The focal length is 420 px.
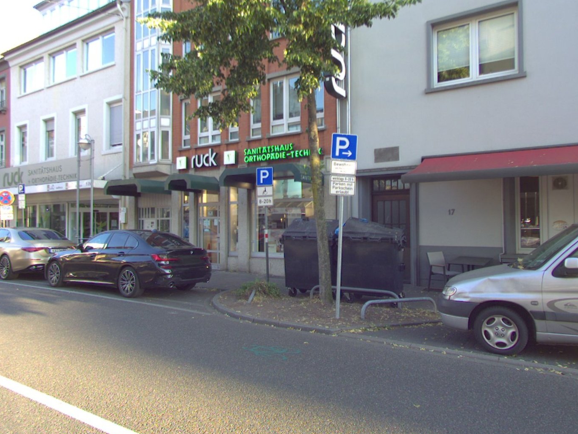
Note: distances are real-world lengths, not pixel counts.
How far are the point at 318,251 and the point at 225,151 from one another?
7.04 meters

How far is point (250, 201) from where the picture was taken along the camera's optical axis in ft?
42.3

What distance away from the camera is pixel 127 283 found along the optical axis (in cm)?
885

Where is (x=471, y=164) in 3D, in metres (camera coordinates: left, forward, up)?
(-3.60, 8.40, 1.00)

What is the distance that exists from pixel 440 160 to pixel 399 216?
188 centimetres

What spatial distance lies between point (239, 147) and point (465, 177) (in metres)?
7.21

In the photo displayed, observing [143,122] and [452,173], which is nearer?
[452,173]

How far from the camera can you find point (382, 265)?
7.82 m

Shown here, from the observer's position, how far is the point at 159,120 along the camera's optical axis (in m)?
14.6

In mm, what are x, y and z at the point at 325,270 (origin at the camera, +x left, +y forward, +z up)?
(-658, 7672, -946)

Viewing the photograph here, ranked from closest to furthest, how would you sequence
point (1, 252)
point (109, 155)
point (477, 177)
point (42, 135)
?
point (477, 177)
point (1, 252)
point (109, 155)
point (42, 135)

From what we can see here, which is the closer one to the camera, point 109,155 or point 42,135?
point 109,155

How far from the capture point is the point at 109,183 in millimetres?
14331

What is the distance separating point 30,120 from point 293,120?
14983mm

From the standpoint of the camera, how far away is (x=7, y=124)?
2130 cm

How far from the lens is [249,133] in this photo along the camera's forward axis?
42.4 ft

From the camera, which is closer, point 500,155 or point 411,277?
point 500,155

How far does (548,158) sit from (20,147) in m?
22.7

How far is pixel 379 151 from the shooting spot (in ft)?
35.1

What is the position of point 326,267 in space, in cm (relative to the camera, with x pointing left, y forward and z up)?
(-66, 738, -86)

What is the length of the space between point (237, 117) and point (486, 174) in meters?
4.61

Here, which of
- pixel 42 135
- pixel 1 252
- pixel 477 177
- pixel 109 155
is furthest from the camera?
pixel 42 135

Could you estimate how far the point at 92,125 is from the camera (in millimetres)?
17319
